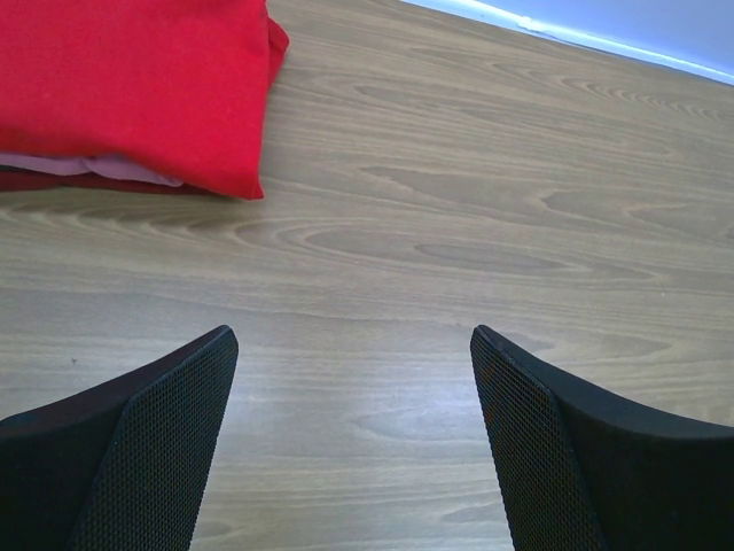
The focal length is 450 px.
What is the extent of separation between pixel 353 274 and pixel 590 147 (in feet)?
1.059

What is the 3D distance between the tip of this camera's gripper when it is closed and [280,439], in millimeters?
198

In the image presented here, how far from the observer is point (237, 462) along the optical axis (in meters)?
0.303

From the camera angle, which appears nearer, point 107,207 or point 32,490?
point 32,490

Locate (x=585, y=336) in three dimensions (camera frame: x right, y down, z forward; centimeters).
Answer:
(19.8, 5.1, 41.0)

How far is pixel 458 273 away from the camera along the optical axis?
39.8 centimetres

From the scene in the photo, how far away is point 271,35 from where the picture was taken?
38.5 cm

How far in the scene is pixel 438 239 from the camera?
40.5 cm

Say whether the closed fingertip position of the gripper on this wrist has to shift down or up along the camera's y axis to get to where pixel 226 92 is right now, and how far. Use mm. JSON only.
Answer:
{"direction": "up", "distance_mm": 146}

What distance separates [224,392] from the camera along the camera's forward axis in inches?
5.49

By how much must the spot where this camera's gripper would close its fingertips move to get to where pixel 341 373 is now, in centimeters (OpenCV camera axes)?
(-1.5, 5.1, 19.2)

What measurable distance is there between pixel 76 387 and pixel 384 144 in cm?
31.8

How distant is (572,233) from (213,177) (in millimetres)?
343

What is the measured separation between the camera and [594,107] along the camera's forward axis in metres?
0.525

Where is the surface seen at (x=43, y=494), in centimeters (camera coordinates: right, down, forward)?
(-4.7, 3.0, 6.3)

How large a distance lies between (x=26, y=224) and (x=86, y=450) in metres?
0.325

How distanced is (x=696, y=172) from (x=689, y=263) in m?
0.132

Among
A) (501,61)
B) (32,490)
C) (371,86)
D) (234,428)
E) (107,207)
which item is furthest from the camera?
(501,61)

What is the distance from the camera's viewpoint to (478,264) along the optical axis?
407 millimetres

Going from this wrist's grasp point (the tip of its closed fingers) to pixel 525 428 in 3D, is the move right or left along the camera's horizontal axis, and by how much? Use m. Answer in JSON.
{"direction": "right", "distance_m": 0.041}

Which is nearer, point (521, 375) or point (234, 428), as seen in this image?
point (521, 375)

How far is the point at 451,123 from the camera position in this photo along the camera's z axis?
0.457 meters

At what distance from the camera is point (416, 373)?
14.05 inches

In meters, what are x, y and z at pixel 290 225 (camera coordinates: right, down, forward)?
(-0.066, -0.046, 0.372)

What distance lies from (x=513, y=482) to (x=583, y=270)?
0.375 metres

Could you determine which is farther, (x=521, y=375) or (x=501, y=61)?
(x=501, y=61)

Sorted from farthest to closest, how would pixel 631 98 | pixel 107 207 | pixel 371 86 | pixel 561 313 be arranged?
pixel 631 98
pixel 371 86
pixel 561 313
pixel 107 207
